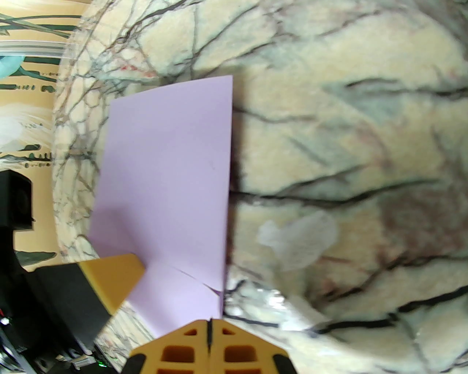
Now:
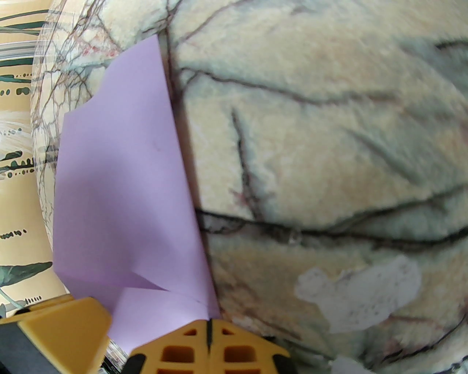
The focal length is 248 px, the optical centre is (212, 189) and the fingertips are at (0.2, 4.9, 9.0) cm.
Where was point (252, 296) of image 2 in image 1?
[231, 246]
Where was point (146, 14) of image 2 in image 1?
[177, 51]
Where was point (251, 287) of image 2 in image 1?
[230, 239]
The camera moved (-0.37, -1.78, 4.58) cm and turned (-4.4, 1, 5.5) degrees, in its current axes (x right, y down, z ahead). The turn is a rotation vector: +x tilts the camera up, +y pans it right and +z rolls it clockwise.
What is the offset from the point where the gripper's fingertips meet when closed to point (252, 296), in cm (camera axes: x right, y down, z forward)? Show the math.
Match in image 1: (231, 246)
Lens distortion: too large to triangulate
Depth by eye ≈ 7.6 cm
Right of the camera ≈ 1.3 cm
Down from the camera ≈ 3.6 cm
From the fingertips = (right, down, depth) - fingertips = (1.3, 3.6, 7.6) - (0.2, 4.9, 9.0) = (1.1, -1.3, -1.4) cm
Between the fingers? no
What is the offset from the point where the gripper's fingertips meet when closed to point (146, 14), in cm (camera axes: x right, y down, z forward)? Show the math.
Match in image 1: (177, 51)
Lens distortion: too large to triangulate
Depth by eye ≈ 8.5 cm
Right of the camera ≈ -2.9 cm
Down from the camera ≈ -7.8 cm
From the fingertips = (right, down, depth) - fingertips = (-2.9, -7.8, 8.5) - (0.2, 4.9, 9.0) = (-3.1, -12.7, -0.5) cm
Between the fingers? no
